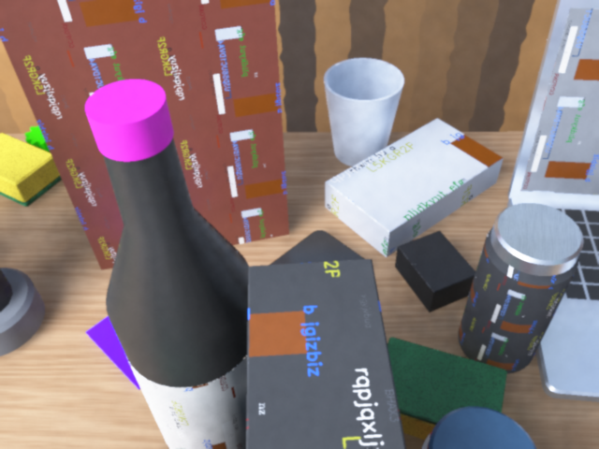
The box at column 412, row 185 is farther from the camera than the jar at column 518, row 284 by 18.7 cm.
Relative to the camera, the bottle at column 171, row 278 sits at a depth of 26.2 cm.
From where the picture was taken, the point at column 131, row 175 is about 22.8 cm away.
Looking at the point at column 110, row 199 and the point at column 29, row 175, what sits nearer the lens is the point at column 110, row 199.
Looking through the camera, the sponge at column 25, row 171 is about 60.7 cm away.
